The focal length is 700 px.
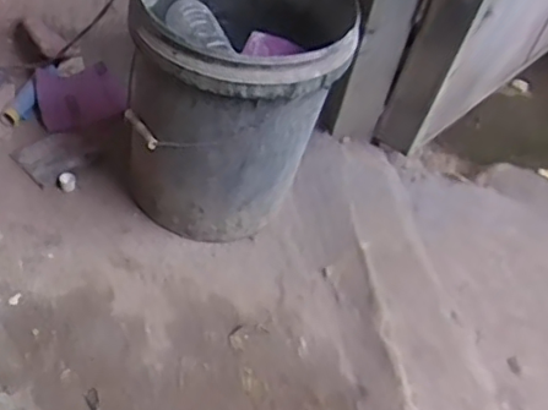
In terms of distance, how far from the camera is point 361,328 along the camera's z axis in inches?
43.15

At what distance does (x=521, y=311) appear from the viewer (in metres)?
1.22

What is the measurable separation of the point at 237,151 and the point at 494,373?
1.618 ft

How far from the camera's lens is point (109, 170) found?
125.1 cm

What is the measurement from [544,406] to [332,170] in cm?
51.6

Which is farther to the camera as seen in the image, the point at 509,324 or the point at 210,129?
the point at 509,324

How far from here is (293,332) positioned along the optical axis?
1067mm

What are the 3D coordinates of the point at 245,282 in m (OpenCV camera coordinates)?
(-0.049, 0.121, 1.103)

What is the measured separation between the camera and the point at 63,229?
1126 mm

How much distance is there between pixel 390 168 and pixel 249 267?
416 millimetres

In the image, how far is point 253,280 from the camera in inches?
43.62

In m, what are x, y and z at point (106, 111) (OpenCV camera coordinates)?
(-0.352, -0.194, 1.433)

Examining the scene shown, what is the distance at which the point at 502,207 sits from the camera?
58.17 inches

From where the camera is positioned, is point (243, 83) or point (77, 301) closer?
point (243, 83)

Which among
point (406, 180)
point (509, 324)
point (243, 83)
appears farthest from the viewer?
point (406, 180)

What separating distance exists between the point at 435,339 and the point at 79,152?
0.68 m

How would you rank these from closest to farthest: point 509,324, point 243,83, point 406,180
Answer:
point 243,83 < point 509,324 < point 406,180

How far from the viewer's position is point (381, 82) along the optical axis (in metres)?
1.39

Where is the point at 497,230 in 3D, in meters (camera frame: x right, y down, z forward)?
(0.380, 0.048, 1.358)

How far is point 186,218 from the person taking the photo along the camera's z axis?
44.14 inches

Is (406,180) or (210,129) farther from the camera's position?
(406,180)

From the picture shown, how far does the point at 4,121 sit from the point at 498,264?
91.5 centimetres

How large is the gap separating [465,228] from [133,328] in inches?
25.02
